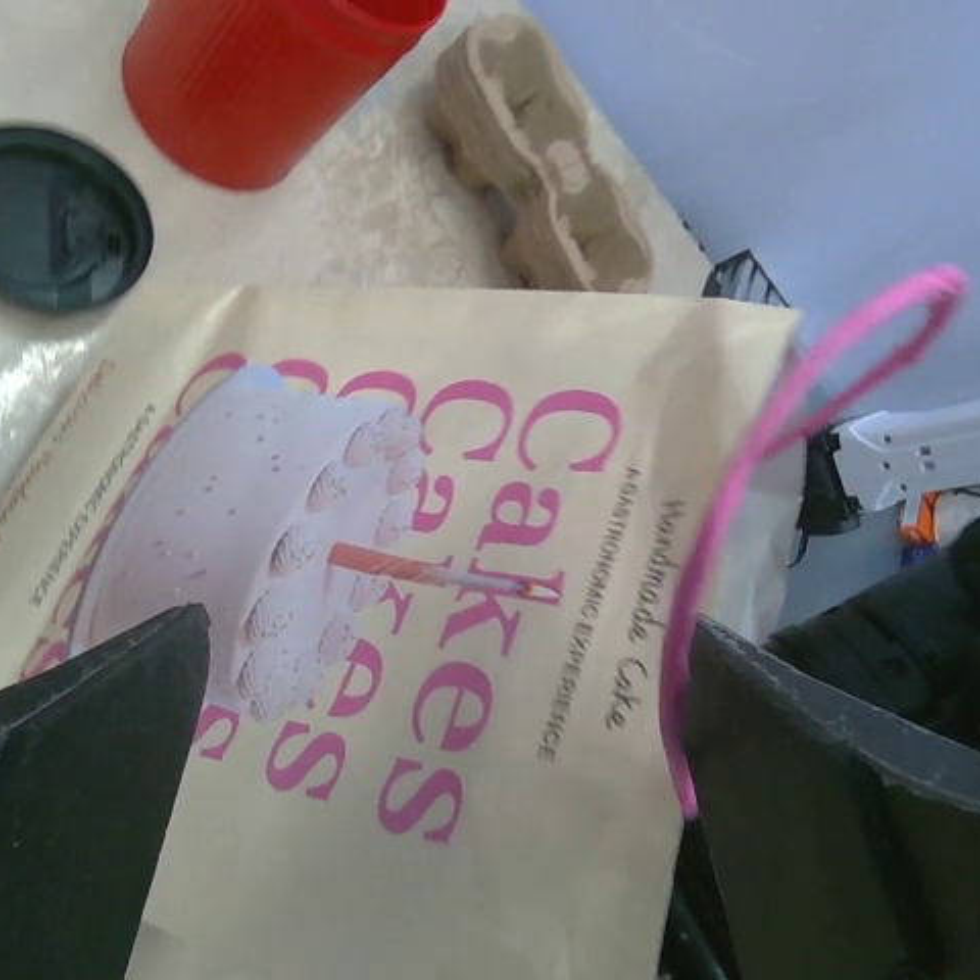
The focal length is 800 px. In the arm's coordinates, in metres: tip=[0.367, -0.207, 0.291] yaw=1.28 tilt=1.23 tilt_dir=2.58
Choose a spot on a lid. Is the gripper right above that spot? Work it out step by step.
Lid: at (43, 219)
Where the gripper would land: (84, 689)
Offset right in the image ≈ -0.052 m
Offset up in the image ≈ 0.215 m
Image right, in the arm's axes = (cos(yaw), sin(yaw)) = (cos(1.28), sin(1.28)) = (0.287, 0.958)
Image up, in the arm's axes = (-sin(yaw), cos(yaw)) = (-0.958, 0.287)
Move = offset right × image right + offset up × image up = -0.052 × (0.287, 0.958) + 0.215 × (-0.958, 0.287) = (-0.221, 0.012) m
Goal = tip + move = (0.367, -0.207) + (-0.221, 0.012) = (0.146, -0.195) m
Distance to move = √((-0.221)² + 0.012²) = 0.221 m
Lined up (within 0.02 m)? 0.221 ≥ 0.02, so no
